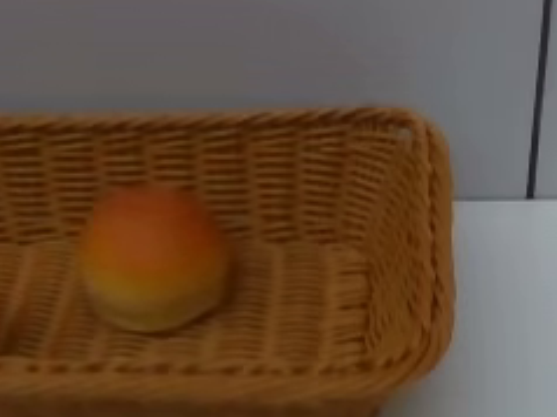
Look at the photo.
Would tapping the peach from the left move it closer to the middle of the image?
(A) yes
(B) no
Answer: A
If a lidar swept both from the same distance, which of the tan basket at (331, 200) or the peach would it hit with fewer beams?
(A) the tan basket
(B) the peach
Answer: B
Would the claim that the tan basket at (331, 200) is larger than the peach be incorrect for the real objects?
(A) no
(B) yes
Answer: A
